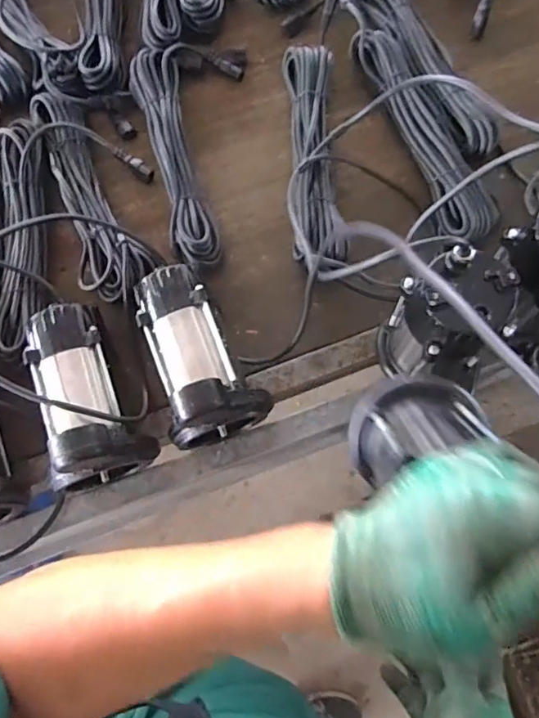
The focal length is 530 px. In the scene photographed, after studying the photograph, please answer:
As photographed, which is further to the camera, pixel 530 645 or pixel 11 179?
pixel 11 179

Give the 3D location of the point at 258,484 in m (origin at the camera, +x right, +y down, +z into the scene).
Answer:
(-0.029, 0.320, 1.357)

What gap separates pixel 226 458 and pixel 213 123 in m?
0.495

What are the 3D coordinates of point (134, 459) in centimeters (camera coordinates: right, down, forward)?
(-14.7, 10.9, 57.9)

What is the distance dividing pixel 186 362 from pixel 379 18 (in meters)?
0.612

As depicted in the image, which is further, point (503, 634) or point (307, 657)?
point (307, 657)

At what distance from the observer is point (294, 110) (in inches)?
28.95

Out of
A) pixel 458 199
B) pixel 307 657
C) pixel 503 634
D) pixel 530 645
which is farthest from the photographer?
pixel 307 657

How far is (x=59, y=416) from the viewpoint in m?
0.588

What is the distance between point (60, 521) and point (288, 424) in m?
0.289

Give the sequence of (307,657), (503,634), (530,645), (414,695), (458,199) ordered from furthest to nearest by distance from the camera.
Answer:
1. (307,657)
2. (458,199)
3. (530,645)
4. (414,695)
5. (503,634)

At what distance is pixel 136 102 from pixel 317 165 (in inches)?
11.69

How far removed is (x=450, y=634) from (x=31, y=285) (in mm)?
621

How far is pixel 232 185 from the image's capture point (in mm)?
756

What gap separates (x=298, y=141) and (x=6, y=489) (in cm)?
56.4

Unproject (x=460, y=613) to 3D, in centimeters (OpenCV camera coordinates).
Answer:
(8.1, 10.8, 22.7)

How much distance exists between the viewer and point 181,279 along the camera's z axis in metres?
0.613

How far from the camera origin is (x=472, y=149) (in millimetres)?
697

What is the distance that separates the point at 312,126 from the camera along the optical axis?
2.318ft

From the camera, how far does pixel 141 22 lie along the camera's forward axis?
795 mm

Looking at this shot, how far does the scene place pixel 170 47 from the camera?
75.8 cm

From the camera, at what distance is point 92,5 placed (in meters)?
0.793

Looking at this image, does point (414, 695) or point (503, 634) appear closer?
point (503, 634)
